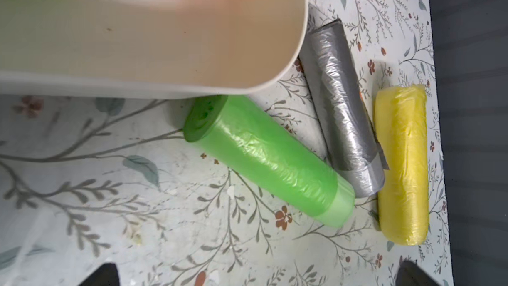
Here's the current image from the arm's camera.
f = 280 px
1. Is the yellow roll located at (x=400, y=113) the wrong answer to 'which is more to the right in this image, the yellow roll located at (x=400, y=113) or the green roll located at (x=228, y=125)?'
no
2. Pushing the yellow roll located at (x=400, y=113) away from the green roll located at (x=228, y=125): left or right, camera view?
right
